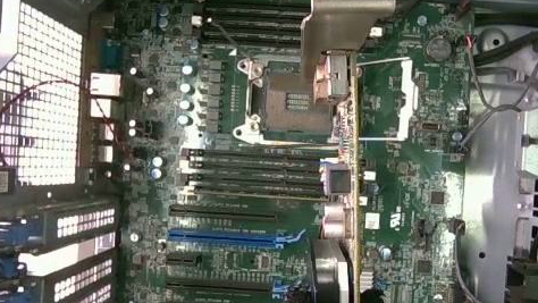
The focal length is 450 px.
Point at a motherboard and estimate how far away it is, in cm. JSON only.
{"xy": [238, 163], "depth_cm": 37.0}
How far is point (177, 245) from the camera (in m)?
0.373
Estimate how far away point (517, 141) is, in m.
0.302
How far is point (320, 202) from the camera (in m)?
0.372
